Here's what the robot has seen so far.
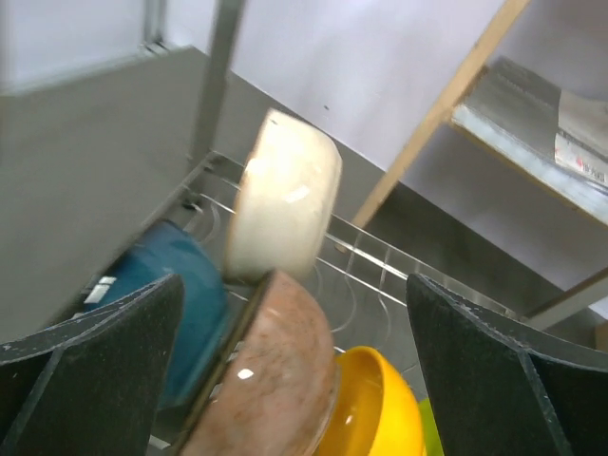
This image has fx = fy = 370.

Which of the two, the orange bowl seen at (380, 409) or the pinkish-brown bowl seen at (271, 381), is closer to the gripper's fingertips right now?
The pinkish-brown bowl.
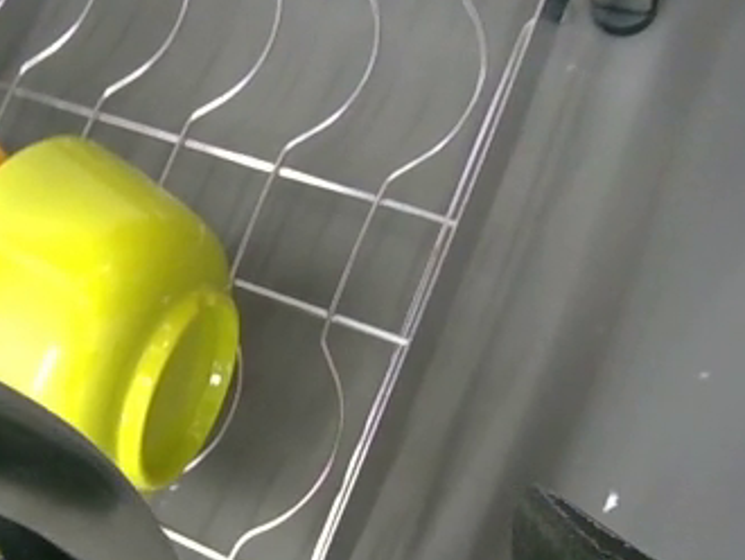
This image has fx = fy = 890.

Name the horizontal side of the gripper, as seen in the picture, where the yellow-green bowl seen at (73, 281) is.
Left.
